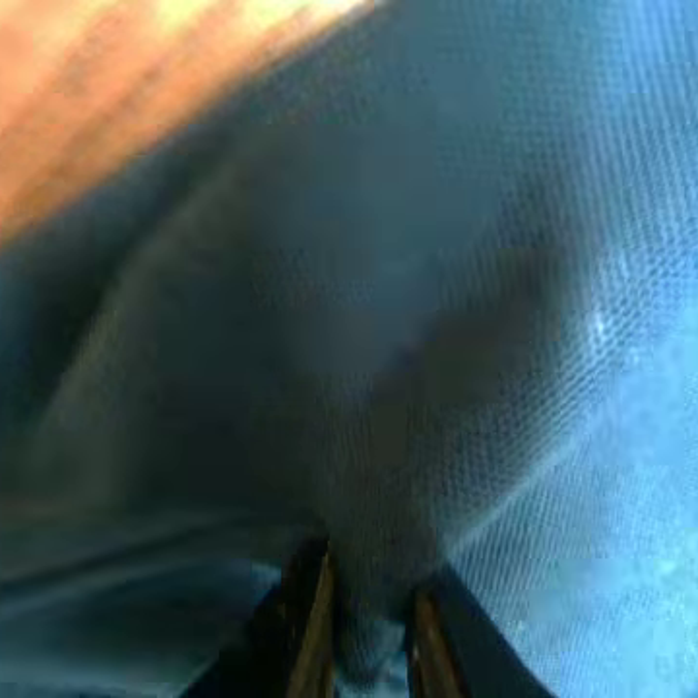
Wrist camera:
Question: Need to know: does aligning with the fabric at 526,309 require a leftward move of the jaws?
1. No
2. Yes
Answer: 1. No

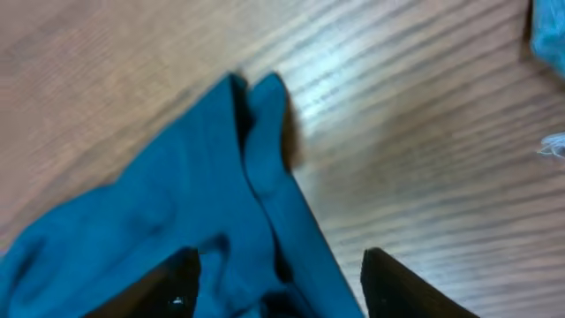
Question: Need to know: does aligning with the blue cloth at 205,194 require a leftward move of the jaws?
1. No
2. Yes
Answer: 2. Yes

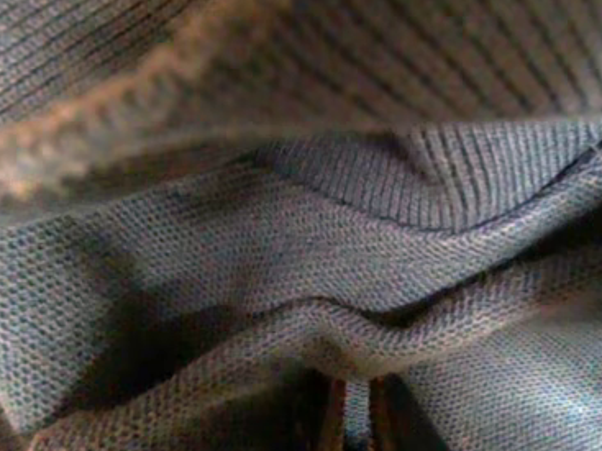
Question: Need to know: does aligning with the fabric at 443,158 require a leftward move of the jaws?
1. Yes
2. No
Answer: 2. No

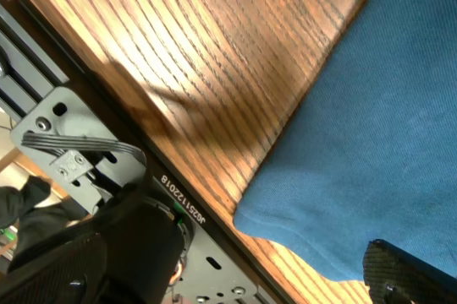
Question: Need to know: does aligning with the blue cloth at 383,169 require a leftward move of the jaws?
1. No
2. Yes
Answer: 1. No

